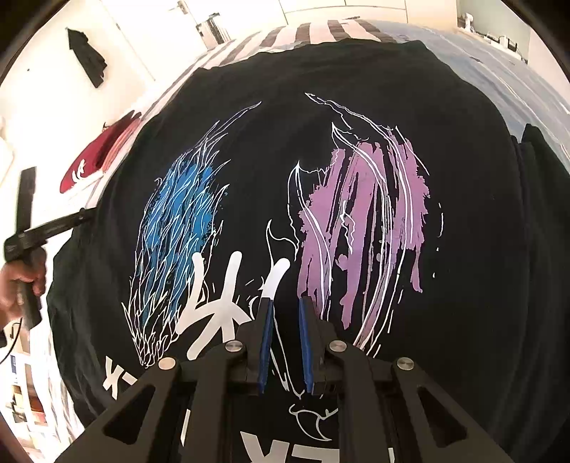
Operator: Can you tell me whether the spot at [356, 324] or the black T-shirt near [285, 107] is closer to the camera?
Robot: spot at [356, 324]
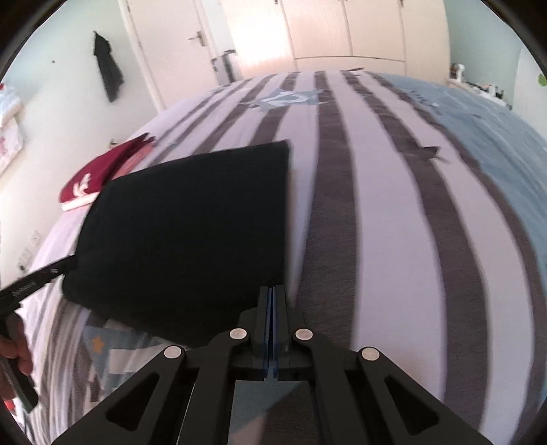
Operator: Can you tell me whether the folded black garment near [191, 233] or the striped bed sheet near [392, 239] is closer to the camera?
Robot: striped bed sheet
